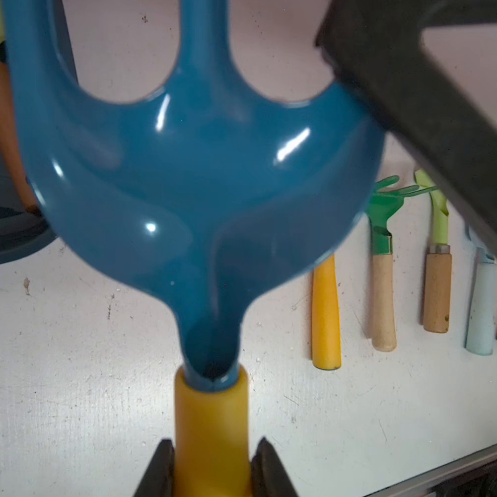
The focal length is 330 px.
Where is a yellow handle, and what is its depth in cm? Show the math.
Position in the image: (211, 416)
Opposite edges: (174, 470), (249, 470)
Size in pixels = 249 − 174 = 75 px
Real size ≈ 1.7 cm
Depth = focal length × real size ÷ size in pixels = 330 × 1.7 ÷ 75 = 7.5 cm
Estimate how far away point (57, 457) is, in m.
0.240
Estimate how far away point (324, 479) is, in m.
0.338
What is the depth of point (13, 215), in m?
0.217
